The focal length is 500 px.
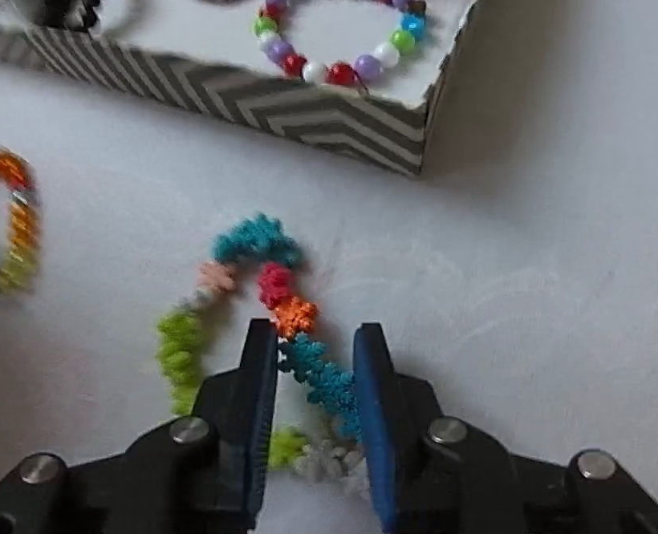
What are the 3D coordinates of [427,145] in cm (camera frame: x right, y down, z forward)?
(3.0, -3.7, 14.5)

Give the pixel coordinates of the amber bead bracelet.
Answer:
(20, 224)

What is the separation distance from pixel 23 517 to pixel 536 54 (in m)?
0.207

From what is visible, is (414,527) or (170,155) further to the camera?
(170,155)

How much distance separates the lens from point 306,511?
126 mm

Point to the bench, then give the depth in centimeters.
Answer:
(652,224), 13.8 centimeters

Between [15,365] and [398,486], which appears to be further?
[15,365]

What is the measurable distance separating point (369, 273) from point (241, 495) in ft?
0.282

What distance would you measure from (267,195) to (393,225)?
0.141ft

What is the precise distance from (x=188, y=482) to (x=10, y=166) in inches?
6.93

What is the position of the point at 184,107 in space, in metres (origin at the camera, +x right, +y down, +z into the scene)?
(-0.056, -0.061, 0.176)

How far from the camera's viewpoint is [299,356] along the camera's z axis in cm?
13.2

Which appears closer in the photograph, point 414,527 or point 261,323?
point 414,527

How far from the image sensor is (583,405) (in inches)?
4.89

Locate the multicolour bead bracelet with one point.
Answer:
(339,31)

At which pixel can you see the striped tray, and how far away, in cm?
[267, 111], 15.2 cm

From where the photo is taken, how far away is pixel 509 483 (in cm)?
7.0

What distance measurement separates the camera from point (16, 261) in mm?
164

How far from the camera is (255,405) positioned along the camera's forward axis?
0.305ft

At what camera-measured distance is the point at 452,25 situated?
175 millimetres

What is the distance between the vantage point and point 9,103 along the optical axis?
0.204 m

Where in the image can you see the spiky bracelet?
(243,248)
